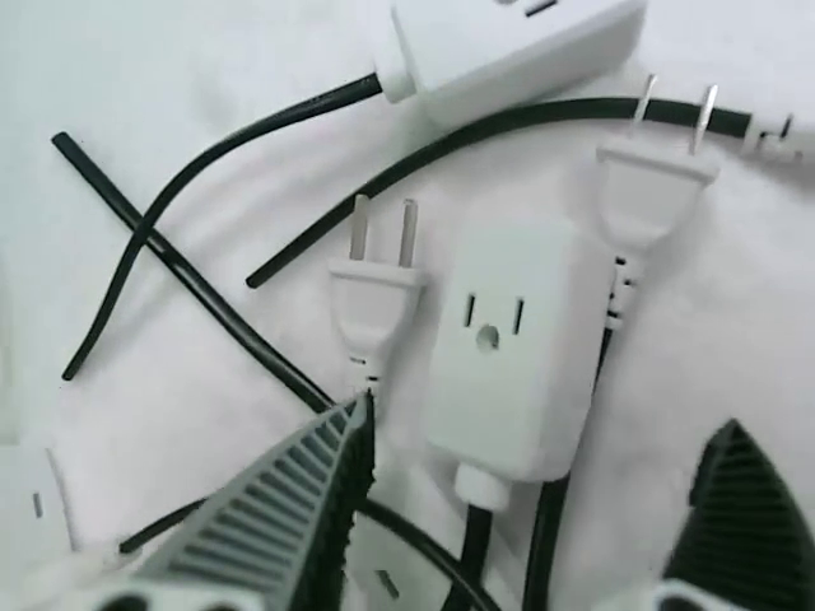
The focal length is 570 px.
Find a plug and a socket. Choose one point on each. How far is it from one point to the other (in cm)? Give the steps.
Plug: pixel (376, 293), depth ≈ 13.4 cm
Socket: pixel (503, 344), depth ≈ 11.1 cm
Difference across the image ≈ 2.8 cm
Depth difference = 13.4 − 11.1 = 2.3 cm
Total distance = √(difference across the image² + depth difference²) = √(2.8² + 2.3²) = 3.6 cm
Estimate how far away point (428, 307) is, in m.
0.140
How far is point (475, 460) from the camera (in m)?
0.111
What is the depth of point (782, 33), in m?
0.122
